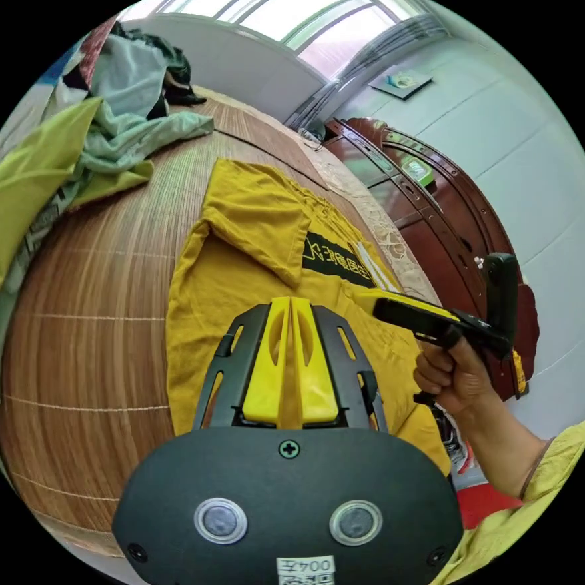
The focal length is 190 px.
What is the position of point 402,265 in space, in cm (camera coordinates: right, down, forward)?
(43.6, -11.1, 66.8)

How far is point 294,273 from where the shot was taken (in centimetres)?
24.5

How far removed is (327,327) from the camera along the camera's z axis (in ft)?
0.318

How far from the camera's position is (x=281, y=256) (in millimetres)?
249

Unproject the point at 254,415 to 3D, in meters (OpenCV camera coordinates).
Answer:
(-0.014, 0.044, 0.058)

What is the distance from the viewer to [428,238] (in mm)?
711

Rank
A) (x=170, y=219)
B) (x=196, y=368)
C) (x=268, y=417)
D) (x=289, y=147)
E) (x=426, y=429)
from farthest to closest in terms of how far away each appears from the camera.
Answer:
1. (x=289, y=147)
2. (x=426, y=429)
3. (x=170, y=219)
4. (x=196, y=368)
5. (x=268, y=417)

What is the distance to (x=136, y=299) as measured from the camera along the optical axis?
118 mm

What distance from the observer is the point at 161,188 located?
0.185 m

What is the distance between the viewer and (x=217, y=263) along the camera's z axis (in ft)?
0.598

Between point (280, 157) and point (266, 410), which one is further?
point (280, 157)

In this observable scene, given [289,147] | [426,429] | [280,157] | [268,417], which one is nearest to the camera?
[268,417]

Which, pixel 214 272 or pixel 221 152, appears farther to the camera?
pixel 221 152

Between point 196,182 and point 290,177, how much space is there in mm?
306

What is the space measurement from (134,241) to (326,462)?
21.1 centimetres

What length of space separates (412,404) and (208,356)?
373mm

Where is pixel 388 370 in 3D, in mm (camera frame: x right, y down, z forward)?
(163, 130, 275)

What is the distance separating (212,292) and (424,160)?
134.7cm

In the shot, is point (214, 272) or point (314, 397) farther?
point (214, 272)

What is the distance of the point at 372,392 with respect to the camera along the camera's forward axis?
6.7 cm

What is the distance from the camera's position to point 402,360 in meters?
0.326

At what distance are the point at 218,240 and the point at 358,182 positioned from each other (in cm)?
101.3

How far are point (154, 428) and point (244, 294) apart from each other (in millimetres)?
141
